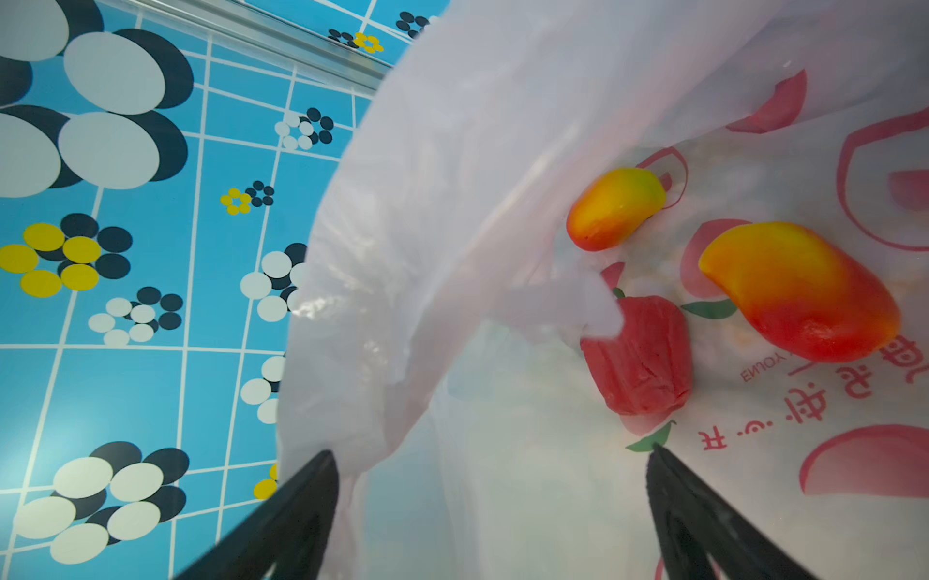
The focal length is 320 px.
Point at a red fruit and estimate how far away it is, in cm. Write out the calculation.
Location: (639, 352)
Edge pixels: (595, 381), (689, 337)
Span in pixels = sqrt((689 - 595)^2 + (381 - 337)^2) = 104 px
Real span ≈ 6.9 cm
Depth = focal length * real span / span in pixels = 320 * 6.9 / 104 = 21.2 cm
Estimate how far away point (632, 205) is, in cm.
24.1
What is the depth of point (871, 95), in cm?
16.4
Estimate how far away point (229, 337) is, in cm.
43.7
